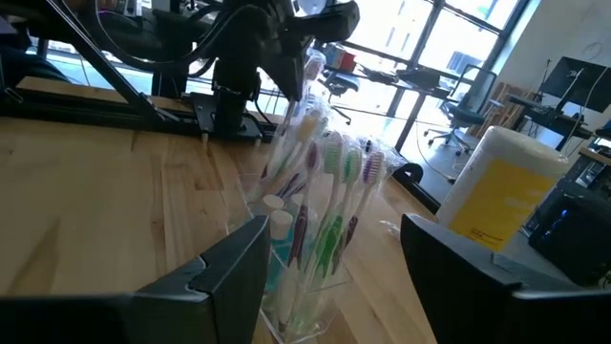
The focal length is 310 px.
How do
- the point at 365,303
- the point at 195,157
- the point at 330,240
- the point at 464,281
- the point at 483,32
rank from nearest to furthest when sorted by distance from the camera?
the point at 464,281 → the point at 330,240 → the point at 365,303 → the point at 195,157 → the point at 483,32

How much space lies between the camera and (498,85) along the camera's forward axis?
14.000 feet

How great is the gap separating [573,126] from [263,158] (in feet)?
10.776

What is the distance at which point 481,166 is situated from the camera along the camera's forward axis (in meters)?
0.428

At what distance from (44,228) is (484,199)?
53.1 cm

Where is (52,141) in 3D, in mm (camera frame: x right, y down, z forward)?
(-374, -43, 442)

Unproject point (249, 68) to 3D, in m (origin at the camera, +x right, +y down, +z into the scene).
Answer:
(-0.111, -0.187, 0.557)

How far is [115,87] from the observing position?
50.0cm

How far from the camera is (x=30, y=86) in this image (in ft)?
1.814

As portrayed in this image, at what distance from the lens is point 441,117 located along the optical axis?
426.1cm

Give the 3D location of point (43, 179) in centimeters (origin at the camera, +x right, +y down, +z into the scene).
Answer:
(-33.0, 0.9, 37.6)

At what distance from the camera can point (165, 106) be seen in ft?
2.133

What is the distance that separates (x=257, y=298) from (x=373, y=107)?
396.0 cm

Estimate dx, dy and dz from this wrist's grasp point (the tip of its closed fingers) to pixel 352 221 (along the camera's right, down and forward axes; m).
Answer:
(0.028, 0.027, 0.177)

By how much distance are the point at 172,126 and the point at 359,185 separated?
1.396 ft

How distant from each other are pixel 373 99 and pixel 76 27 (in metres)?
3.614

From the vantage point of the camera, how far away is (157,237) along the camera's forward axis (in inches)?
13.96

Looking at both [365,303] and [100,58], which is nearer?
[365,303]

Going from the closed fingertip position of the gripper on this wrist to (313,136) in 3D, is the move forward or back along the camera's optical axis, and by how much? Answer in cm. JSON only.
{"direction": "forward", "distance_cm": 18.5}

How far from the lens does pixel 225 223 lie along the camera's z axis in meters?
0.412

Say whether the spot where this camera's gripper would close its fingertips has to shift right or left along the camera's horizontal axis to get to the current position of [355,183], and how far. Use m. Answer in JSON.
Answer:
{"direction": "right", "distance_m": 0.029}

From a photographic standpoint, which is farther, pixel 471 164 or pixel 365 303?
pixel 471 164

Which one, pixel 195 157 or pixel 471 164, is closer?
pixel 471 164

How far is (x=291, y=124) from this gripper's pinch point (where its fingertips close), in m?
0.207

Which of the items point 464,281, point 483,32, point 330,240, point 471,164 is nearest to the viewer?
point 464,281

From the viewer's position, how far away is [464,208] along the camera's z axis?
0.450 m

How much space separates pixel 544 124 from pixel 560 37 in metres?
2.125
